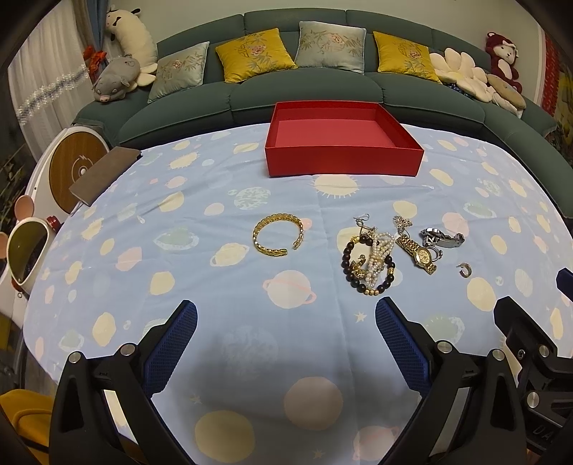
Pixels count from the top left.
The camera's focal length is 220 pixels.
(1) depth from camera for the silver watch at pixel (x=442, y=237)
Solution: 0.217 m
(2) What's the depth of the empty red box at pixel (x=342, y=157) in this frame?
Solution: 0.293 m
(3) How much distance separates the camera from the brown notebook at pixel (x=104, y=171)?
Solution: 0.414 m
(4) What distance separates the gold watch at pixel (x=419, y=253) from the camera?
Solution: 0.209 m
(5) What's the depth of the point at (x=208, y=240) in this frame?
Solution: 0.258 m
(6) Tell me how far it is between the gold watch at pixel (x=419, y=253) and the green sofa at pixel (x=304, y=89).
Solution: 0.909 m
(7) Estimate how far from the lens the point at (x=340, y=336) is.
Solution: 0.175 m
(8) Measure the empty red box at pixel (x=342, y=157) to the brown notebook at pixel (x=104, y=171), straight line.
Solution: 0.579 m
